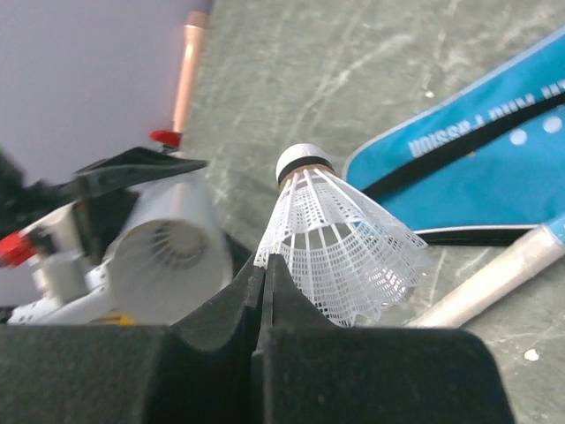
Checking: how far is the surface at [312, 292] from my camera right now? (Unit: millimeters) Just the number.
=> 160
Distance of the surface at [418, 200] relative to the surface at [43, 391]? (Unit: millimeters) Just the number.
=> 361
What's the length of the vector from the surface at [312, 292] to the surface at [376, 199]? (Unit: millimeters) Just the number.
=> 245
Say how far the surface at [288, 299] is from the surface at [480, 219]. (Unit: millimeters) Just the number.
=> 278
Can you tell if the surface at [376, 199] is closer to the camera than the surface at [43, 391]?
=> nope
